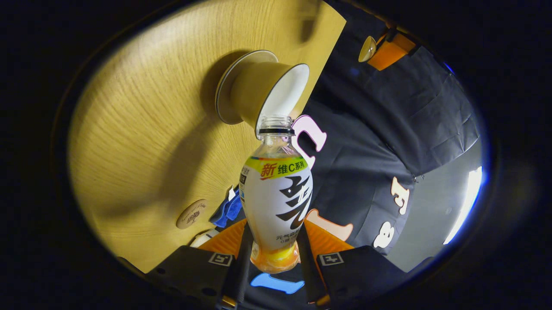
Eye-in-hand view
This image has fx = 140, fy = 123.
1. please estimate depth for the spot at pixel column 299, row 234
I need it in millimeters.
about 103 mm
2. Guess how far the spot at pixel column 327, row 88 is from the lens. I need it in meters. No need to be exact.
about 0.79 m
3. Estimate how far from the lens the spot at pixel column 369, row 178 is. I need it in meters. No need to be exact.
about 0.72 m
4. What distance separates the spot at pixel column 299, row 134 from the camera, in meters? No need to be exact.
about 0.81 m
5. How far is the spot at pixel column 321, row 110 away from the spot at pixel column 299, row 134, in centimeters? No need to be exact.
about 27 cm
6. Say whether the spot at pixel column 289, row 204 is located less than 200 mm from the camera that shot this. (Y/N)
Y
